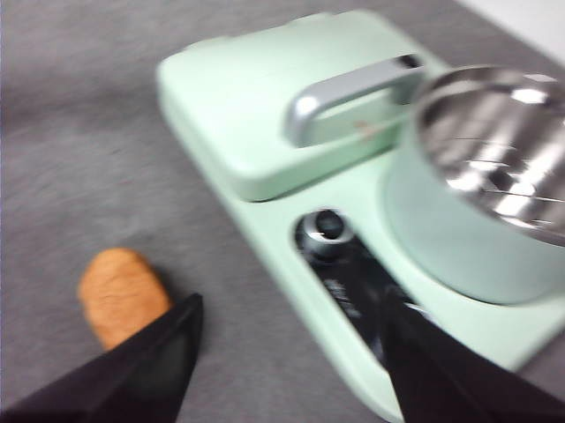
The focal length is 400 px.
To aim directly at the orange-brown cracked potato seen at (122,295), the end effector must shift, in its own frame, down.
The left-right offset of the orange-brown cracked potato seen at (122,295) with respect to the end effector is 11.2 centimeters to the left.
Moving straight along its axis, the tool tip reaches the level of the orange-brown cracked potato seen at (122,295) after 12.4 centimeters.
